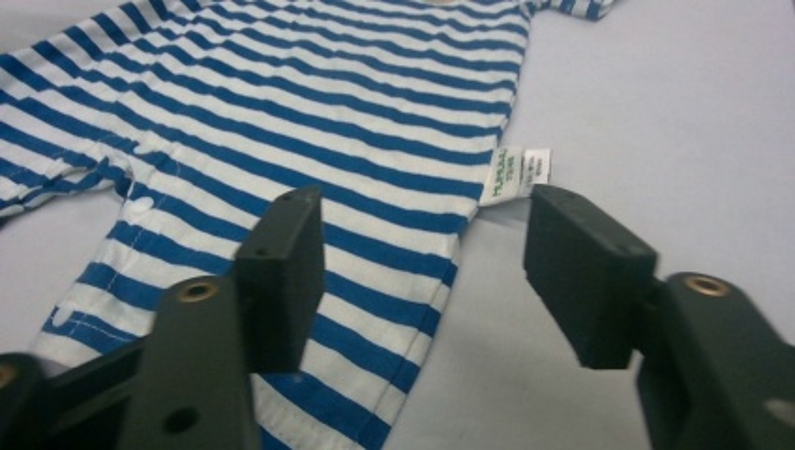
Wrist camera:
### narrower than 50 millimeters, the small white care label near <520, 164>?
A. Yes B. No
A

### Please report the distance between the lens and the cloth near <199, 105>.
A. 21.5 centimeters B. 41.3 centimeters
A

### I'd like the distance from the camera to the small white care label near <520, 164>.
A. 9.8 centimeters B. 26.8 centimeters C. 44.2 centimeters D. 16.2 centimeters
D

